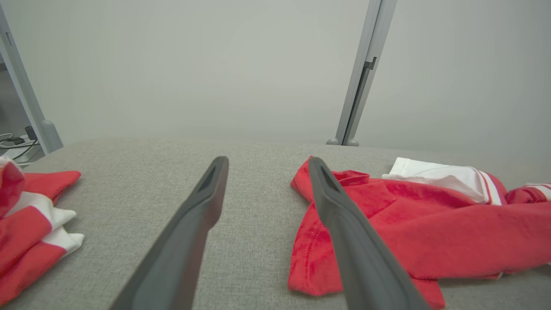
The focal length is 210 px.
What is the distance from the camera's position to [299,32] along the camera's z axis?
55.6 cm

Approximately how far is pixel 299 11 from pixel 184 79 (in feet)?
1.215

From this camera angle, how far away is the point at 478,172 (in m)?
0.257

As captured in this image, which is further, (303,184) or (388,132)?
(388,132)

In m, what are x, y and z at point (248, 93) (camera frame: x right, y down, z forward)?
(-0.078, -0.168, 0.636)

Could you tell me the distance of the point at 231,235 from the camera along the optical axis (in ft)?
0.672

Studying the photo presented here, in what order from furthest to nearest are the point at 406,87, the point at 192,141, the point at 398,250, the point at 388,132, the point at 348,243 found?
1. the point at 388,132
2. the point at 406,87
3. the point at 192,141
4. the point at 398,250
5. the point at 348,243

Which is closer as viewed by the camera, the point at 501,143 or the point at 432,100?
the point at 432,100

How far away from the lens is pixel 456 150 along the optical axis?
0.727 metres

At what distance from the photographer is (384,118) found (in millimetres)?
676

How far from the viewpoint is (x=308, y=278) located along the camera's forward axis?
0.158 m

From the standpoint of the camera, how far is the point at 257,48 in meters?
0.574

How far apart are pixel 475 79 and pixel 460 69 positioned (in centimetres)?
6.5

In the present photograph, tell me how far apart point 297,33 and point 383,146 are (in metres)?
0.467

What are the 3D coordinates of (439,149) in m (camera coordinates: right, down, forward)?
(0.581, 0.001, 0.728)

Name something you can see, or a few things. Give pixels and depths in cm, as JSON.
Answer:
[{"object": "garment", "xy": [409, 233], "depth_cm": 17.2}]

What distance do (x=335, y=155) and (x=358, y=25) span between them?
402mm

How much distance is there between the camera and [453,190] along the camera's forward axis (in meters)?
0.236
